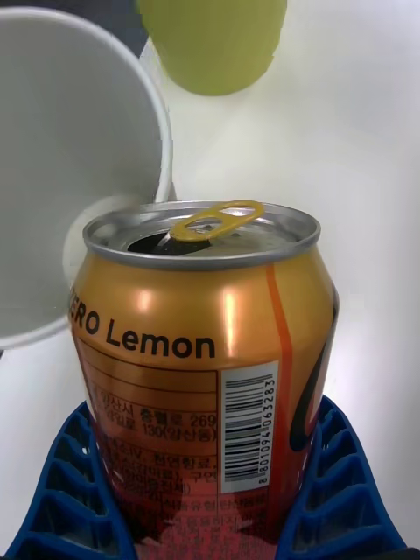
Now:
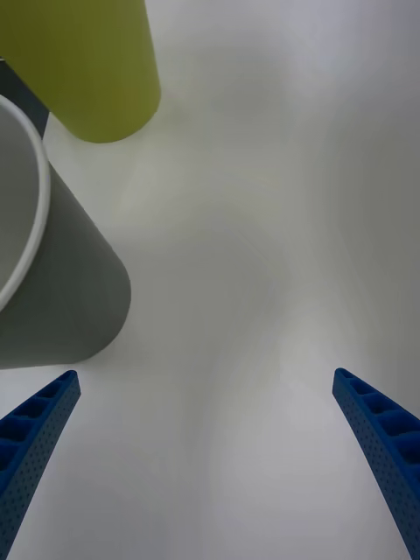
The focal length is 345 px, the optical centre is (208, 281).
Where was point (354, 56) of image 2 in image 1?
out of view
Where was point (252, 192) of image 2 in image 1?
[336, 198]
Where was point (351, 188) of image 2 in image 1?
out of view
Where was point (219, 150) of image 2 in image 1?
[315, 141]
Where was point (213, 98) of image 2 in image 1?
[327, 77]
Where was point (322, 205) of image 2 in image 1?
[404, 235]
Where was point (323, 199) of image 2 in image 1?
[407, 230]
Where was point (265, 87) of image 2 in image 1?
[388, 80]
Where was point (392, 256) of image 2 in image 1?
out of view
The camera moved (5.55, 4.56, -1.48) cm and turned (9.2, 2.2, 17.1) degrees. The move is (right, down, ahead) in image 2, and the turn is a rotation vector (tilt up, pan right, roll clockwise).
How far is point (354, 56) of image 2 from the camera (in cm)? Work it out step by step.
In image 1: out of view, so can't triangulate
Estimated depth ≈ 50.0 cm
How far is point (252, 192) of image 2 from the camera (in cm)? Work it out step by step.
In image 1: (336, 198)
Lens distortion: small
With the camera's turn undone = (336, 198) rotated by (-9.2, -2.2, -17.1) degrees = (297, 225)
Shift in x = 297 - 252 = 45 px
Pixels from centre = 297 - 208 = 89 px
Depth = (focal length * move right - pixels from centre * move ahead) / shift = (345 * 5.55 - 89 * (-1.48)) / 45 = (1914.75 - (-131.72)) / 45 = 2046.47 / 45 = 45.5 cm
